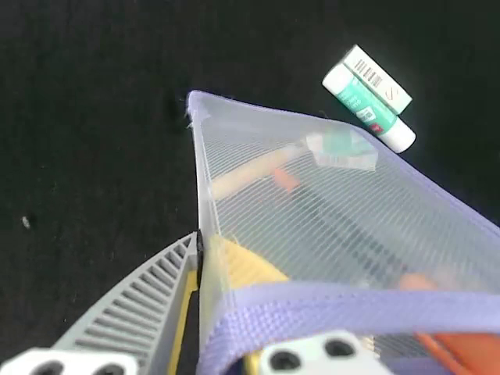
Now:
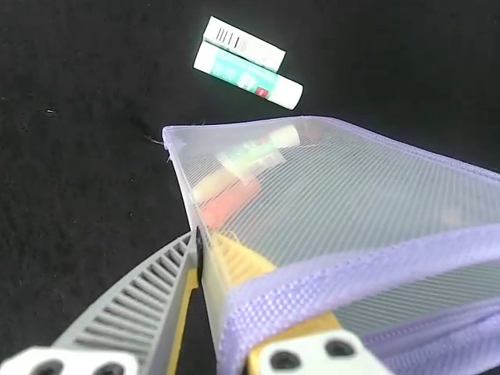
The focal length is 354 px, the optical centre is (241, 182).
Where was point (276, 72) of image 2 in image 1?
[398, 114]
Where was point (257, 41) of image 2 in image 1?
[391, 82]
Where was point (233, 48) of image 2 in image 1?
[367, 81]
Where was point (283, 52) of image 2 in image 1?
[410, 99]
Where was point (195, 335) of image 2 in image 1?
hidden
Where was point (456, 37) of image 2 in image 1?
out of view
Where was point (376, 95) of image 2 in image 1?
[480, 164]
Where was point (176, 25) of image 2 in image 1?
[324, 44]
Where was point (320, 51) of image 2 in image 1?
[444, 108]
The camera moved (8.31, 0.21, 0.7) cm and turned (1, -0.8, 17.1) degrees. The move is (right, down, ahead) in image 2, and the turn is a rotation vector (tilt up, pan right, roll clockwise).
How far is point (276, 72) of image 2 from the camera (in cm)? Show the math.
Match in image 1: (398, 114)
Lens distortion: small
Without the rotation = (398, 114) rotated by (-1, 0.8, -17.1) degrees = (377, 76)
Shift in x = 377 − 276 = 101 px
Pixels from centre = 377 − 241 = 136 px
Depth = (focal length × move right − pixels from centre × move ahead) ÷ shift = (354 × 8.31 − 136 × 0.7) ÷ 101 = (2941.74 − 95.2) ÷ 101 = 2846.54 ÷ 101 = 28.2 cm
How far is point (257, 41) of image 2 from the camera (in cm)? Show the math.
Match in image 1: (391, 82)
Lens distortion: small
Without the rotation = (391, 82) rotated by (-1, 0.8, -17.1) degrees = (361, 48)
Shift in x = 361 − 257 = 104 px
Pixels from centre = 361 − 241 = 120 px
Depth = (focal length × move right − pixels from centre × move ahead) ÷ shift = (354 × 8.31 − 120 × 0.7) ÷ 104 = (2941.74 − 84) ÷ 104 = 2857.74 ÷ 104 = 27.5 cm
